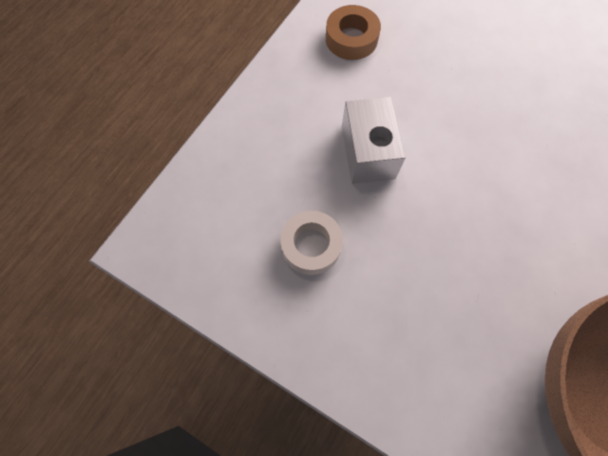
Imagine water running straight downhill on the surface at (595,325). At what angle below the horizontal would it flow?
43°.
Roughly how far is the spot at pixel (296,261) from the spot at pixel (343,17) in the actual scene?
281 mm.
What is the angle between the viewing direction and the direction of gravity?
20°.
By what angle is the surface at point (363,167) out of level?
90°.
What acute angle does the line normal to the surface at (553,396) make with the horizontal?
7°.
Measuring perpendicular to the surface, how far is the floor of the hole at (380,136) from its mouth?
17 mm.
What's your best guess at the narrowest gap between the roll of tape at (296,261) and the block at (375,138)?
47 mm.
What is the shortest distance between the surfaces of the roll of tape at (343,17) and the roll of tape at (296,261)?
192 mm.
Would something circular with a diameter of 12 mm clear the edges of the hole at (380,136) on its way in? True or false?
True.
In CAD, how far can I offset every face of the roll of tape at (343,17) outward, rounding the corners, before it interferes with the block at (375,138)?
83 mm.
